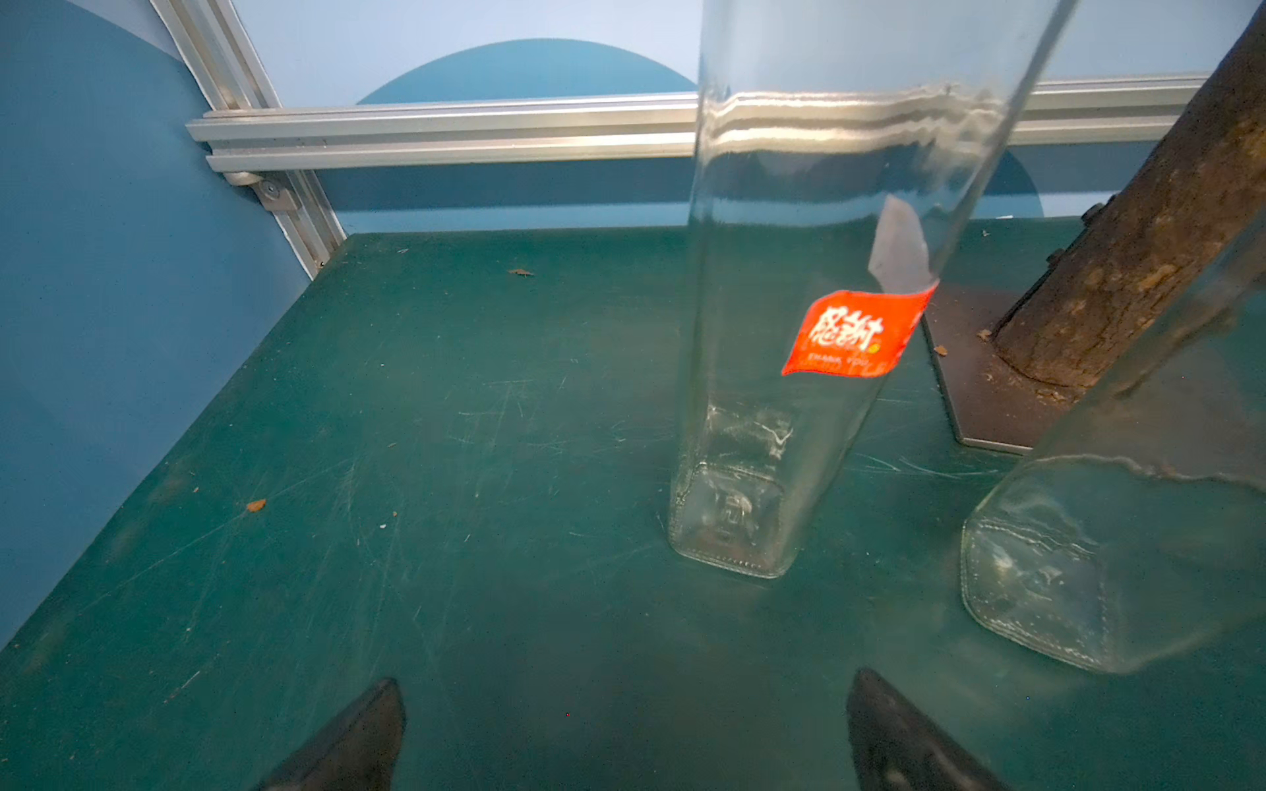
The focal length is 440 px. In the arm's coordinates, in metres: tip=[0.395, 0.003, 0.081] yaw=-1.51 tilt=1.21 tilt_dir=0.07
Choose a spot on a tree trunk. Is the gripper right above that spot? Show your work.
Tree trunk: at (1070, 320)
Spot straight below the gripper: (630, 747)
Offset right in the image ≈ 0.221 m
Offset up in the image ≈ 0.157 m
Image right, in the arm's axes = (cos(yaw), sin(yaw)) = (cos(-1.51), sin(-1.51)) = (0.061, -0.998)
Image up, in the arm's axes = (-sin(yaw), cos(yaw)) = (0.998, 0.061)
Move = offset right × image right + offset up × image up = 0.221 × (0.061, -0.998) + 0.157 × (0.998, 0.061) = (0.170, -0.211) m
Goal = tip + move = (0.395, 0.003) + (0.170, -0.211) = (0.565, -0.208) m
Distance to move = √(0.170² + (-0.211)²) = 0.271 m
Lined up (within 0.02 m)? 0.271 ≥ 0.02, so no
